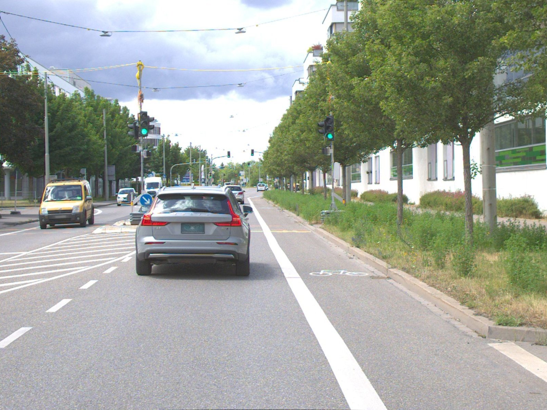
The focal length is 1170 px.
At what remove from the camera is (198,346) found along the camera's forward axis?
36.1 feet

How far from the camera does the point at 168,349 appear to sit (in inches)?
427

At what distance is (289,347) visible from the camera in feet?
36.1

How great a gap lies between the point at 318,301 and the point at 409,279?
316 centimetres

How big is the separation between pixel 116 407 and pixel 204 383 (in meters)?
1.04

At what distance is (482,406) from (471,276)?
864 cm

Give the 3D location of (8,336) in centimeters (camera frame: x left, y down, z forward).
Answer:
(264, 130, 1163)

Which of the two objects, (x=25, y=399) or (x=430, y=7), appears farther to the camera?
(x=430, y=7)

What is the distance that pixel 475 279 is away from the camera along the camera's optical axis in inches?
593

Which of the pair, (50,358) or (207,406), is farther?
(50,358)

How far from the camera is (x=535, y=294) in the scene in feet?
45.6

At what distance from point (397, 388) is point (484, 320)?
3.69 metres

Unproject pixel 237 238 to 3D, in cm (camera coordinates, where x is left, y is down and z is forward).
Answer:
(56, 52, 1797)

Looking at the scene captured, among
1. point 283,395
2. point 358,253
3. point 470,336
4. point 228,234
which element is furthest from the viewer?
point 358,253

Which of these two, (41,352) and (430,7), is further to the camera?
(430,7)

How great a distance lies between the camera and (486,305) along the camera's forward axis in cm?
1327

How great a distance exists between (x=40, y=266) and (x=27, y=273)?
5.06ft

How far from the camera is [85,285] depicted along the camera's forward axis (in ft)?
56.6

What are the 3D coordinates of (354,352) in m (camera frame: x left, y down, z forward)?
(-0.74, 1.34, 10.68)

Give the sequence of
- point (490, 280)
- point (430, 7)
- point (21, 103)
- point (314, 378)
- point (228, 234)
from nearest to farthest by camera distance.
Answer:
point (314, 378) → point (490, 280) → point (228, 234) → point (430, 7) → point (21, 103)

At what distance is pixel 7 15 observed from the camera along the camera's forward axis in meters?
57.0

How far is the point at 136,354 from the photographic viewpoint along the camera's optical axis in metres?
10.5

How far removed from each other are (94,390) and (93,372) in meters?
0.77
